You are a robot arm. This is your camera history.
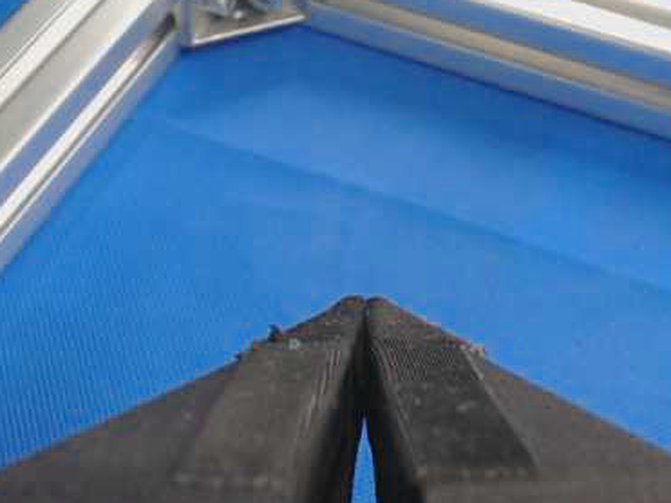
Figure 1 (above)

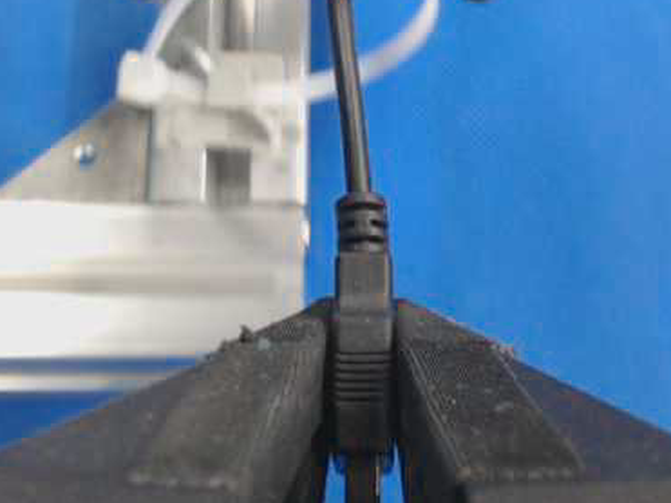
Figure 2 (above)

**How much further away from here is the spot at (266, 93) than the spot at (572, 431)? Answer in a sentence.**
I'd say 12.1 centimeters.

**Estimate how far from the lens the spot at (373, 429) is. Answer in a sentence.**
Its depth is about 14.7 centimeters.

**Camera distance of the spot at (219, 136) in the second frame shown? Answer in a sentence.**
The camera is 21.0 centimeters from the spot at (219, 136) in the second frame shown.

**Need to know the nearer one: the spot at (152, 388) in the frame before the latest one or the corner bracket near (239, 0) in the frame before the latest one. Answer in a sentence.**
The spot at (152, 388) in the frame before the latest one is closer to the camera.

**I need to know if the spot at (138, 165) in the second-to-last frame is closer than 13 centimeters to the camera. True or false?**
false

